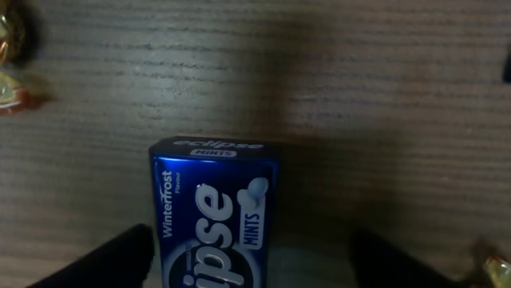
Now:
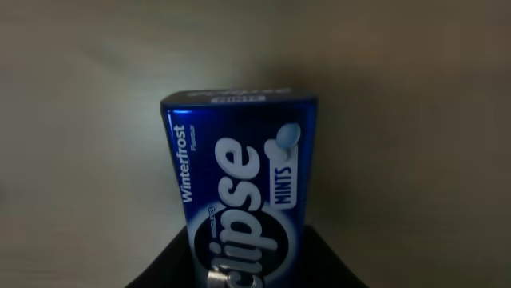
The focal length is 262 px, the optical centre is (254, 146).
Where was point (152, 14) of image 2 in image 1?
out of view
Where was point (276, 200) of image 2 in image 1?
moved
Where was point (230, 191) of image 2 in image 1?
moved
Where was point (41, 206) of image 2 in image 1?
[113, 32]
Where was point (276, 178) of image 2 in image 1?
moved
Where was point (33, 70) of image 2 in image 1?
out of view
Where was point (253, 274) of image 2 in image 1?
moved
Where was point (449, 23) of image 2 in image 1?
out of view
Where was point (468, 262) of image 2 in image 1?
out of view
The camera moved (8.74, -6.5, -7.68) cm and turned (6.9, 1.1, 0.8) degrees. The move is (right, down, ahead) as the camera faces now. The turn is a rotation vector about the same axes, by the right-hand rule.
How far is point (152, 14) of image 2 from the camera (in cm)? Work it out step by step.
In image 1: out of view, so can't triangulate
Depth ≈ 15.2 cm
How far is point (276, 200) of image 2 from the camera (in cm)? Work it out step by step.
In image 1: it moved, so can't triangulate
Depth ≈ 7.0 cm
